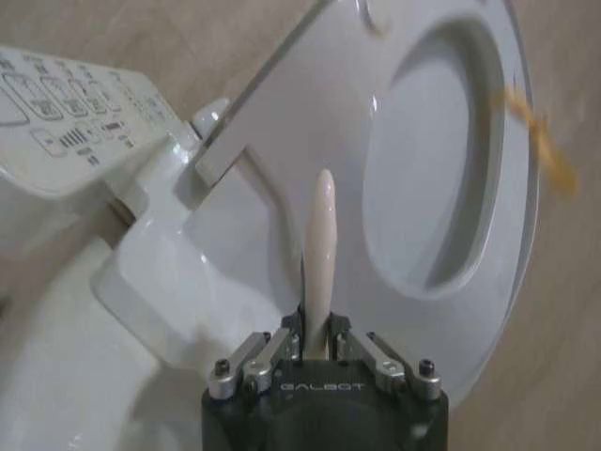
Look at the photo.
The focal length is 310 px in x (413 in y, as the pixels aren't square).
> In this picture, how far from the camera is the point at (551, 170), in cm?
I'd say 46.5 cm.
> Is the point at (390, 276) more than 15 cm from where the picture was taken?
Yes.
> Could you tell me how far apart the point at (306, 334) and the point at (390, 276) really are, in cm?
approx 20.7 cm
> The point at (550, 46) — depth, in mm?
About 855 mm.
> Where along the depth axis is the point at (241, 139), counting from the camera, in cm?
That's 29.2 cm.
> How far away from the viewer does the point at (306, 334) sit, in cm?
I'd say 17.9 cm.
